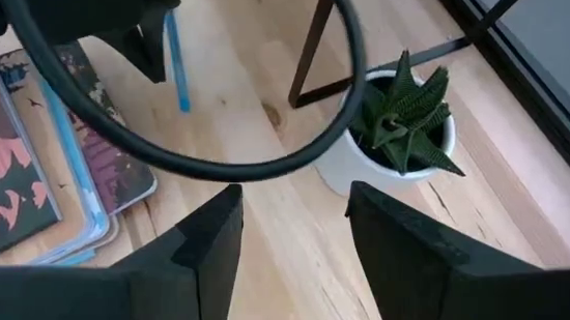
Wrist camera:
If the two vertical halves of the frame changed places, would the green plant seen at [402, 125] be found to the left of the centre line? yes
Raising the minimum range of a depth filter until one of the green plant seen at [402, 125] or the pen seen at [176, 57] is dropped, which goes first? the green plant
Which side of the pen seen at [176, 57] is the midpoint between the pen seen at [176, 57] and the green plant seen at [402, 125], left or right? right
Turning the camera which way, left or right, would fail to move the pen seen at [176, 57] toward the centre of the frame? right
